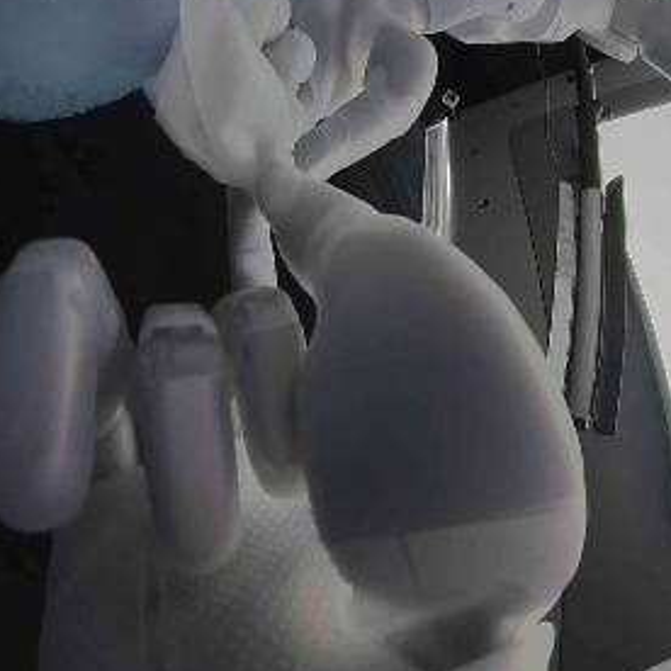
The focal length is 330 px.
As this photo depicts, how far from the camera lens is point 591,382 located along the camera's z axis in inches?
17.79

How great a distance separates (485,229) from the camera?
6.247 feet

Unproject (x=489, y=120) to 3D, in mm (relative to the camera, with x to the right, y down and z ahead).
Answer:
(1298, -1374, 2269)

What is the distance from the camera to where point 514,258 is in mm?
1722

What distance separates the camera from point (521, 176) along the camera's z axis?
6.241 ft

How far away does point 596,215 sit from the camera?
0.473 meters

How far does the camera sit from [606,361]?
0.446m

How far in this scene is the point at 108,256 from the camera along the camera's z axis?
501 millimetres

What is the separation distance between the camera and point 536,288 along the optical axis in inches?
62.36

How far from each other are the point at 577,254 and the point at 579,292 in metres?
0.059

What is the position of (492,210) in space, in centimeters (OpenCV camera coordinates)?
(103.5, -62.8, 192.9)

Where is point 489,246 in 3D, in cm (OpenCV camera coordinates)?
(94.8, -41.1, 183.8)

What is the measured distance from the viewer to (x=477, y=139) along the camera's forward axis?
2249 mm

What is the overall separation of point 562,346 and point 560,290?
0.260ft

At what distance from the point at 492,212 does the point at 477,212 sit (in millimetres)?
102
